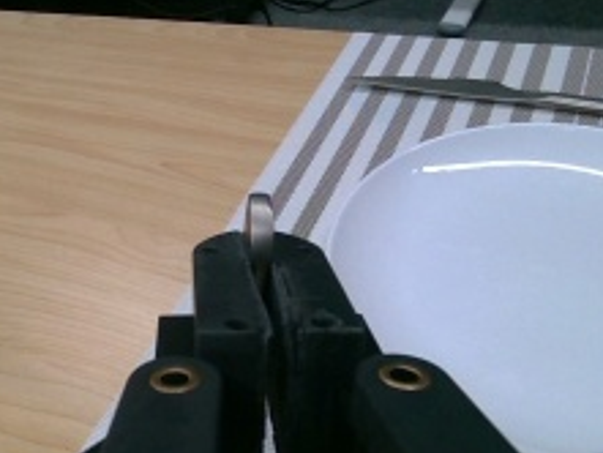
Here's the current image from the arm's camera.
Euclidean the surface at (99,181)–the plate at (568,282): 276 mm.
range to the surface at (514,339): 276 mm.
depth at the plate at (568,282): 296 mm.
